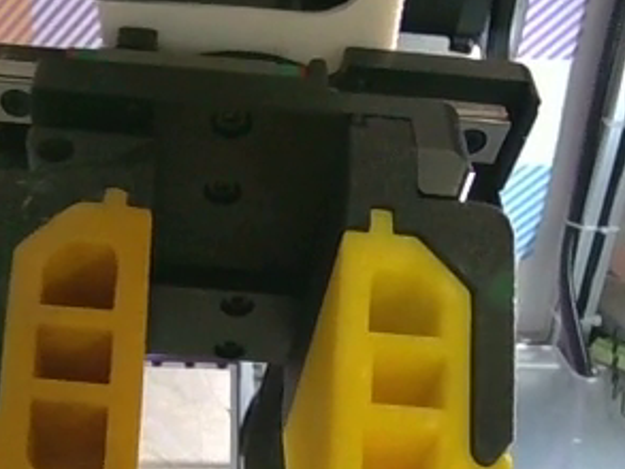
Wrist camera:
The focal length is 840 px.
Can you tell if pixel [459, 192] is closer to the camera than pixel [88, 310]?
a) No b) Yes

a) No

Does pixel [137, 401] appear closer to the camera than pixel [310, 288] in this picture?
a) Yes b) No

a) Yes

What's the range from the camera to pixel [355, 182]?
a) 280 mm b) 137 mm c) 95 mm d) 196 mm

b) 137 mm

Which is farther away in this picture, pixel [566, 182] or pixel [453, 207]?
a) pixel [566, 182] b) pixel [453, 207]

a) pixel [566, 182]

